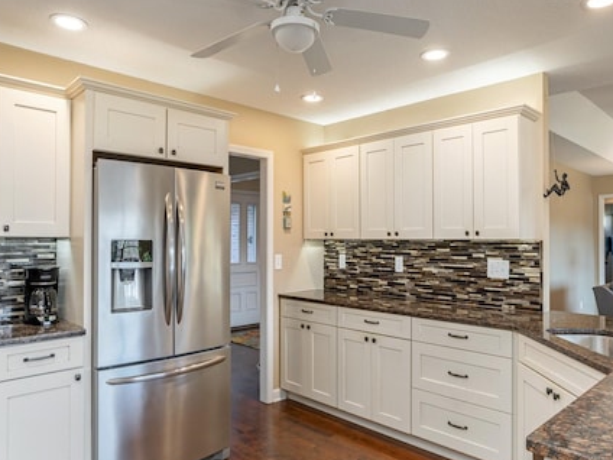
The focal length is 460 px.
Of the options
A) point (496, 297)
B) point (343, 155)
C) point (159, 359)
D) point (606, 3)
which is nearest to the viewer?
point (606, 3)

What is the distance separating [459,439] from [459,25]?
247cm

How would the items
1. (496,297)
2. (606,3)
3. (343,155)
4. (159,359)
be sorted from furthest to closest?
(343,155), (496,297), (159,359), (606,3)

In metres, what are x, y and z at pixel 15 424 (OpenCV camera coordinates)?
(-1.43, 0.96, 2.32)

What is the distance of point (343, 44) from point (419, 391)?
7.52ft

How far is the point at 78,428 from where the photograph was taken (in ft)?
8.27

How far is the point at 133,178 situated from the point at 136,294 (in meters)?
0.66

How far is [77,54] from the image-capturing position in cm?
301

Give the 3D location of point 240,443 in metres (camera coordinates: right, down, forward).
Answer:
(-0.46, 1.52, 3.28)

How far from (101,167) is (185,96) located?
133 centimetres

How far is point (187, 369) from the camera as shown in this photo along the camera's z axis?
281 cm

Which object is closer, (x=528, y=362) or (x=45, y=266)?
(x=528, y=362)

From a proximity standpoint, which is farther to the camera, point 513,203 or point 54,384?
point 513,203

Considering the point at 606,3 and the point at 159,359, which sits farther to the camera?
the point at 159,359

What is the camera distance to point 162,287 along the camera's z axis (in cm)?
272

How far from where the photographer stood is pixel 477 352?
2784mm

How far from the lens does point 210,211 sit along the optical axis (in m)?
2.97

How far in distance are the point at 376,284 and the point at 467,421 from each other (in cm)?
150

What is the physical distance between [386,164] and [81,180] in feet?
7.25

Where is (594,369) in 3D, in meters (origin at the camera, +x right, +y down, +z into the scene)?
(1.19, 0.57, 1.84)

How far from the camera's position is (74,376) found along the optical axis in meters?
2.51

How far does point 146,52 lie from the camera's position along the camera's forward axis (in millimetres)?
2971

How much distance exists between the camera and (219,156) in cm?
318
